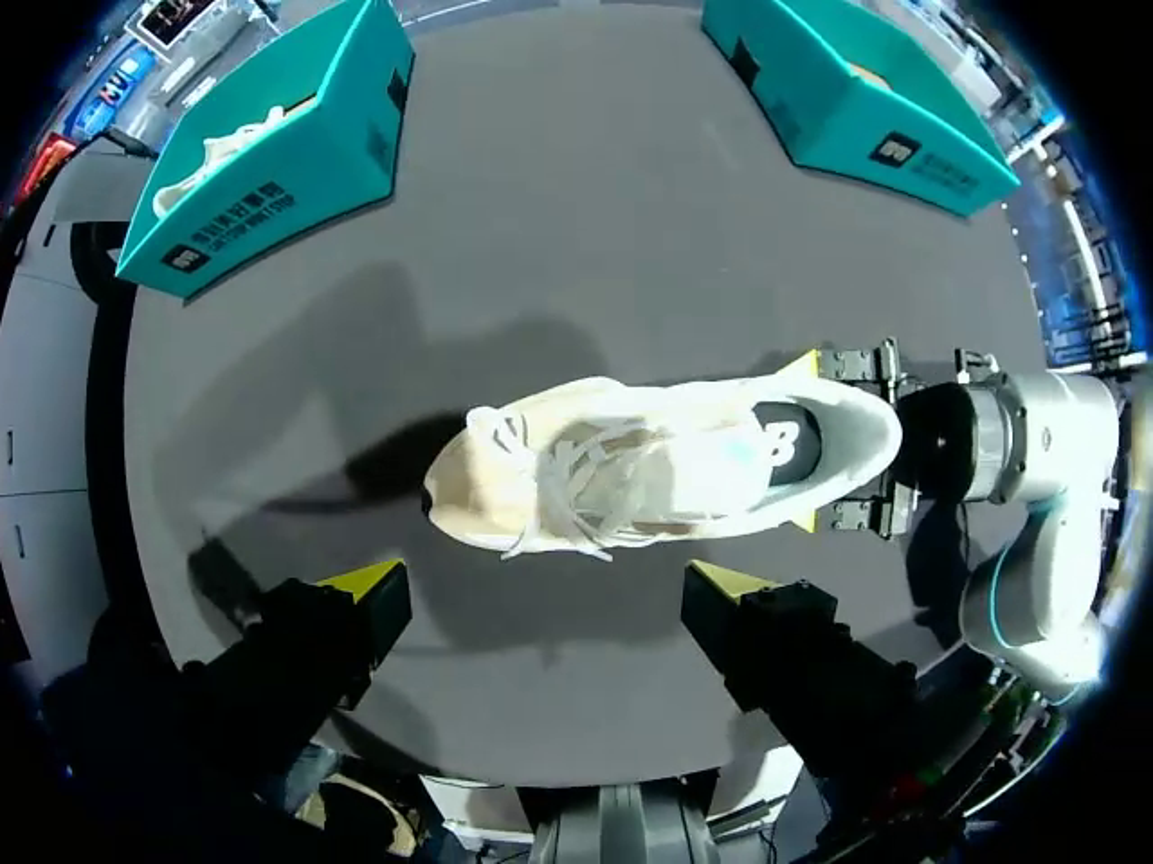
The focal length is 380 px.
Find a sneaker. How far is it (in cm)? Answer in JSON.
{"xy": [649, 467], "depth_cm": 17.6}
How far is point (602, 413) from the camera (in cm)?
19.5
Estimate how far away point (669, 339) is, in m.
0.27
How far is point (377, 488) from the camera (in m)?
0.28
